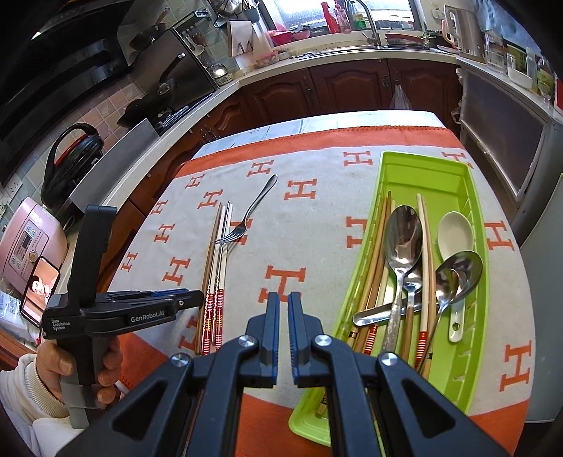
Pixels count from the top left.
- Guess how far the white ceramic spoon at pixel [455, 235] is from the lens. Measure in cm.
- 16.3cm
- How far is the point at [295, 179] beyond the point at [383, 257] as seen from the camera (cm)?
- 13.0cm
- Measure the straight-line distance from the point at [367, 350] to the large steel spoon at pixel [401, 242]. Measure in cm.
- 10.0cm
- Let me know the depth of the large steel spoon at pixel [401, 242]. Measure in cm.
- 17.6cm
